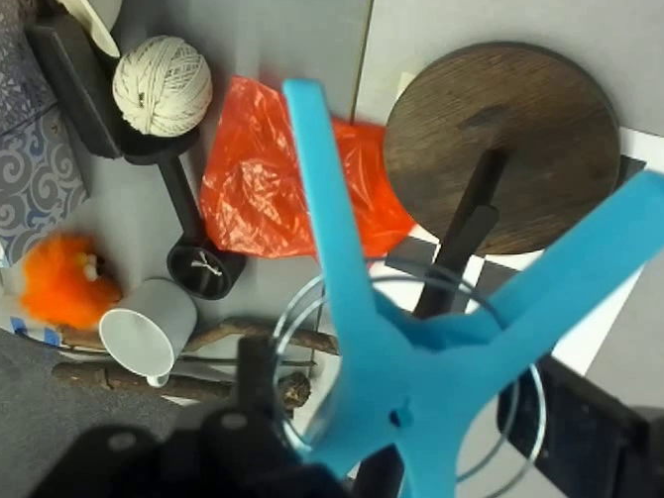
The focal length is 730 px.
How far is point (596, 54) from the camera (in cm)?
49.6
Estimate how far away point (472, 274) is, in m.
0.634
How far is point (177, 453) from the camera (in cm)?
12.2
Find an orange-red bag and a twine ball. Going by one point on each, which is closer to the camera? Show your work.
Orange-red bag: pixel (254, 208), depth: about 65.3 cm
Twine ball: pixel (162, 84), depth: about 57.8 cm
Compare the depths: 57.8 < 65.3
Answer: twine ball
